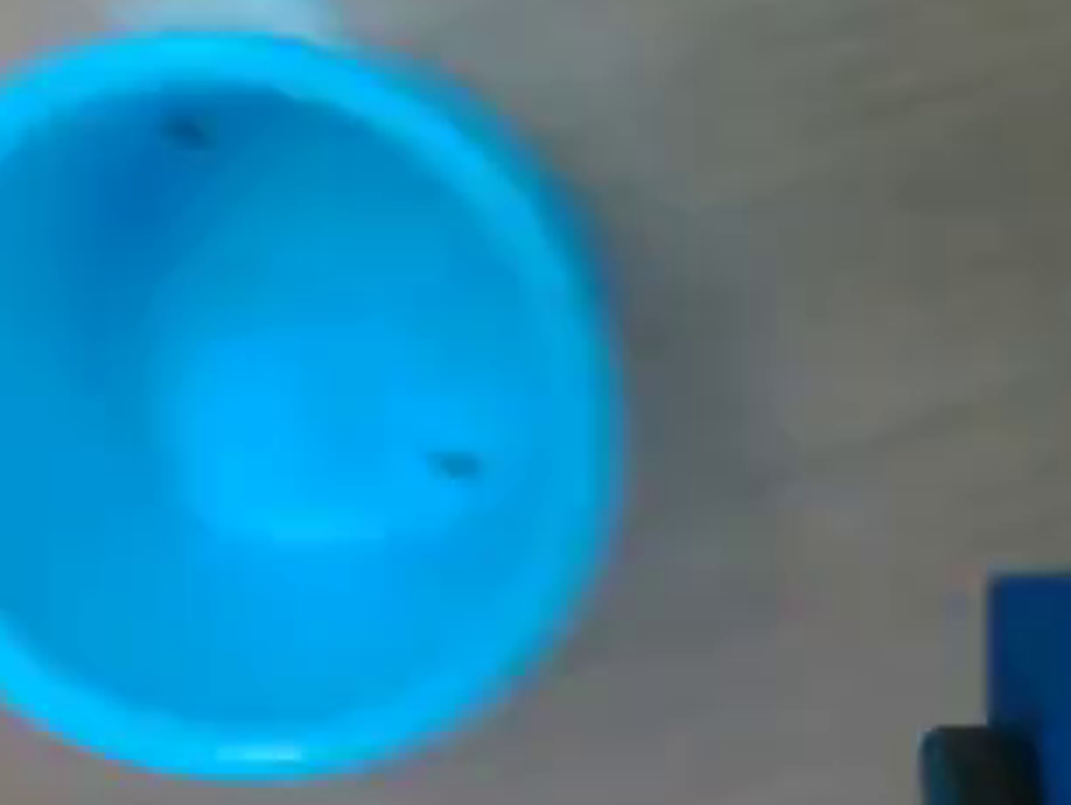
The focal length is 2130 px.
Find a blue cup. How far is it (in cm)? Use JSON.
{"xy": [229, 404], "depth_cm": 34.8}
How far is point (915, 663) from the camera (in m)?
0.362
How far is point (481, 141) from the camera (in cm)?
27.3
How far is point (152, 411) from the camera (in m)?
0.343
